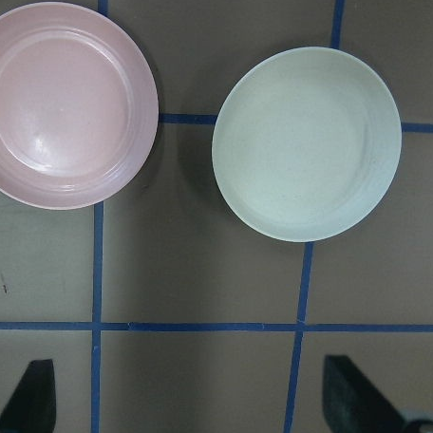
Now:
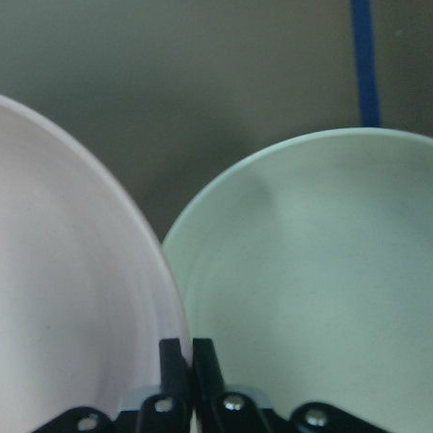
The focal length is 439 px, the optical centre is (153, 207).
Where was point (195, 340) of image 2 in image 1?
on the gripper
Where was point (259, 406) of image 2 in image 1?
on the gripper
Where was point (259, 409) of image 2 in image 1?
on the gripper
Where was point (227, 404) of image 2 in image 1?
on the gripper
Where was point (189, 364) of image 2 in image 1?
on the gripper
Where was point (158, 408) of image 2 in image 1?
on the gripper
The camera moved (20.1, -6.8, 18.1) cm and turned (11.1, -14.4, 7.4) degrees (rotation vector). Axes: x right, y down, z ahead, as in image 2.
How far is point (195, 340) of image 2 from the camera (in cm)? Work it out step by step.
In image 1: it moves with the camera, so can't triangulate
Estimated depth ≈ 15.9 cm
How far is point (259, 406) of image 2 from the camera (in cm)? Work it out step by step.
In image 1: it moves with the camera, so can't triangulate
Estimated depth ≈ 11.3 cm
